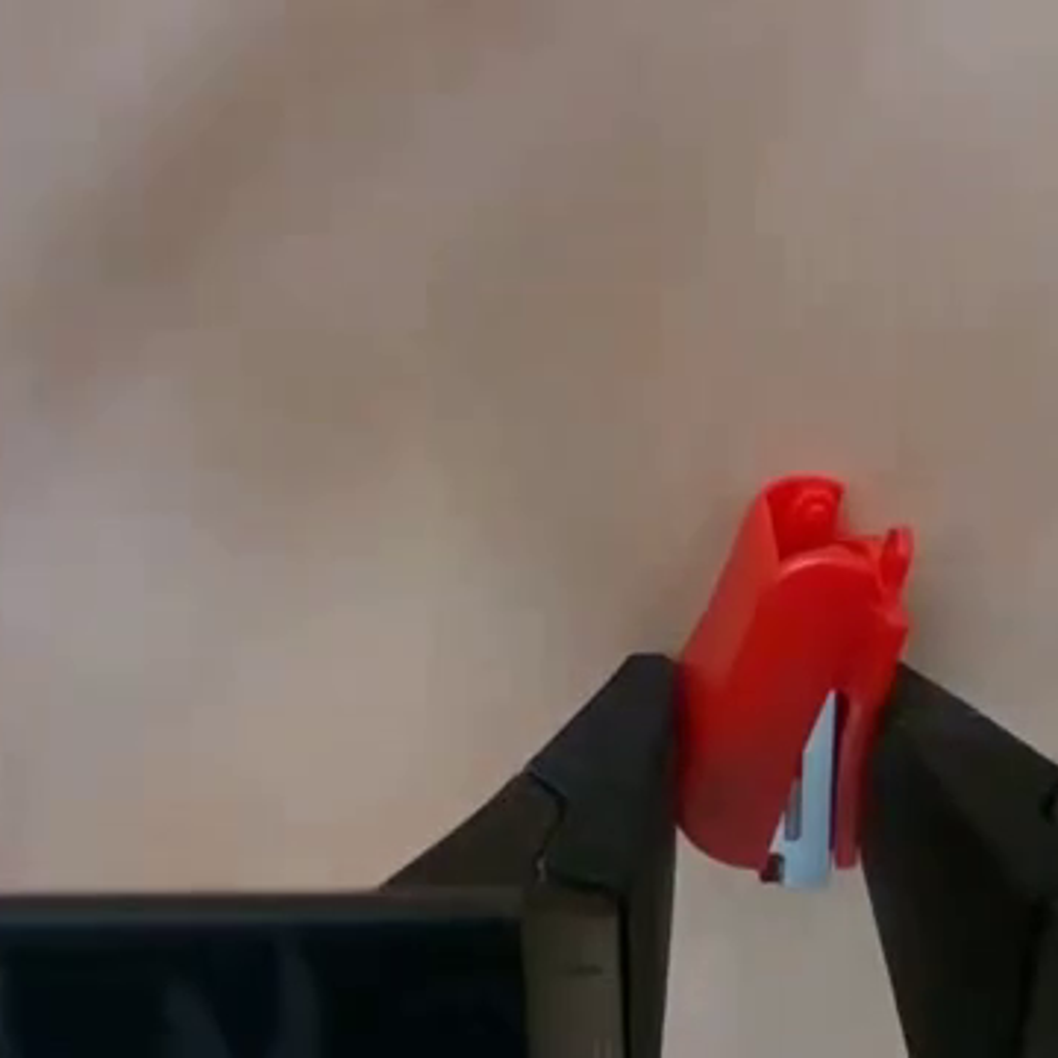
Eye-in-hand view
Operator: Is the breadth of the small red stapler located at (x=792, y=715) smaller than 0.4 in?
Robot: nope
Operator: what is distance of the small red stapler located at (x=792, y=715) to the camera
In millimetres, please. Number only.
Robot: 91
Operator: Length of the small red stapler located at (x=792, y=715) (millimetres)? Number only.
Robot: 41
